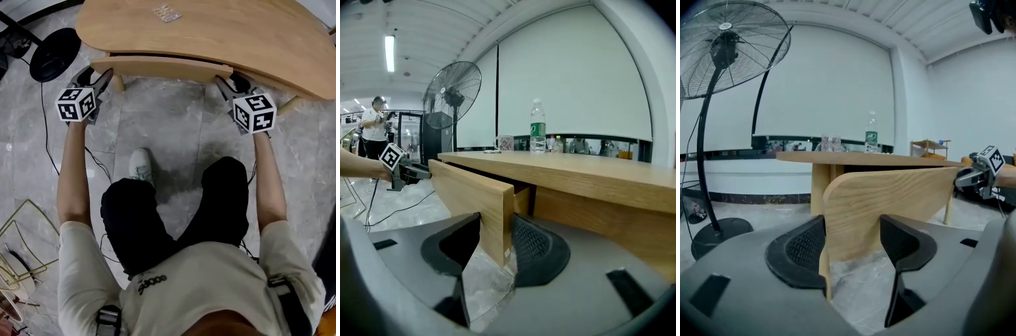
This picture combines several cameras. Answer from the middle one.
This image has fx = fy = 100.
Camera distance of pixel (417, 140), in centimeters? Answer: It's about 117.5 centimeters away.
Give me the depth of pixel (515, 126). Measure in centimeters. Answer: Depth: 120.3 centimeters.
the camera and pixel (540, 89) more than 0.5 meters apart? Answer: Yes
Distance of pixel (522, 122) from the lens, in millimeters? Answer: I'd estimate 1134 millimeters.
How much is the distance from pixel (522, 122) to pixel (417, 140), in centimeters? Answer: Around 159.4 centimeters, point to point.
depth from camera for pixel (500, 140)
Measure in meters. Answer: 0.542 meters.
